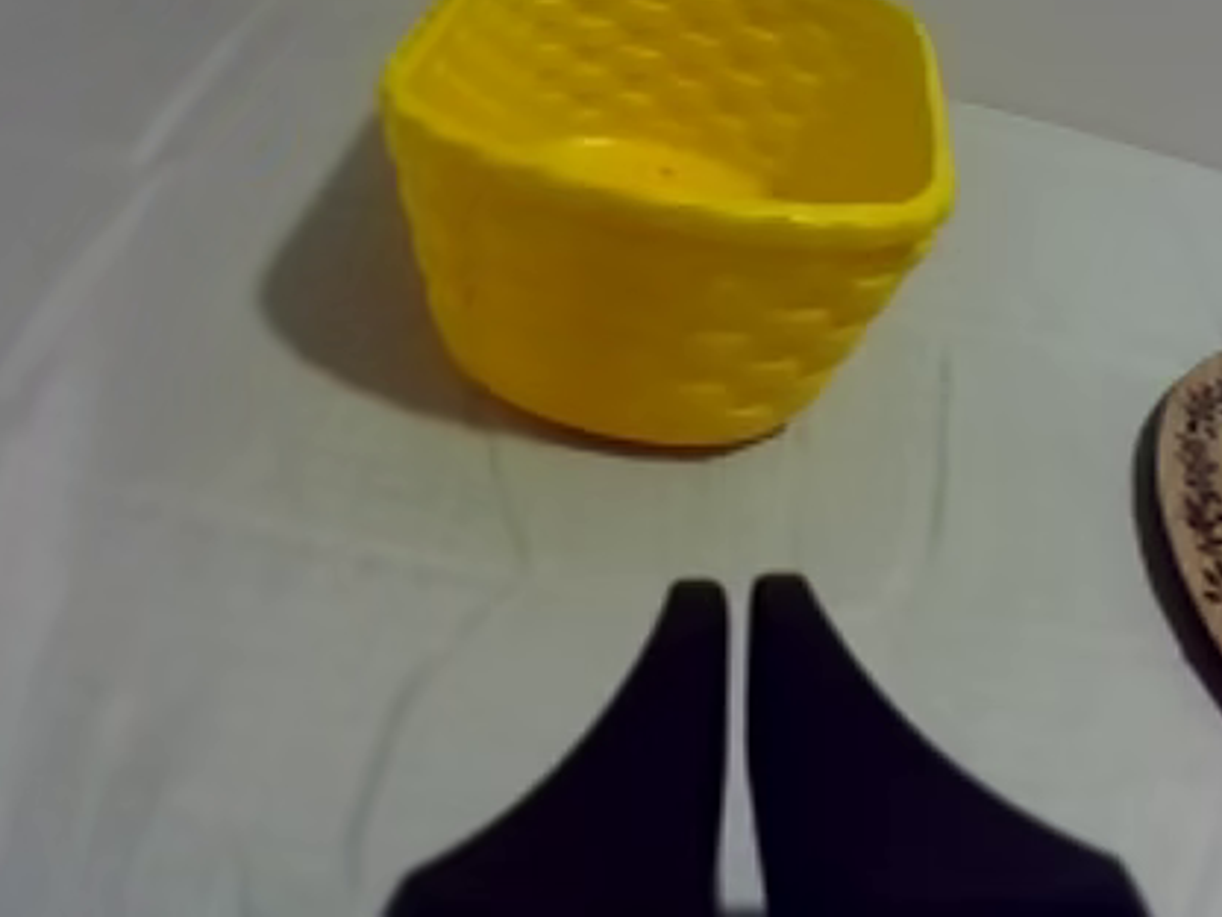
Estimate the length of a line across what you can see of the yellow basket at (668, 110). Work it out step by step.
Actual size ≈ 17.4 cm
Edge pixels: (383, 93), (906, 268)
Apparent size = sqrt((906 - 383)^2 + (268 - 93)^2) = 552 px
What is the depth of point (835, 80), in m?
0.517
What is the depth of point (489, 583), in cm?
34.6
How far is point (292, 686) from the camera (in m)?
0.298
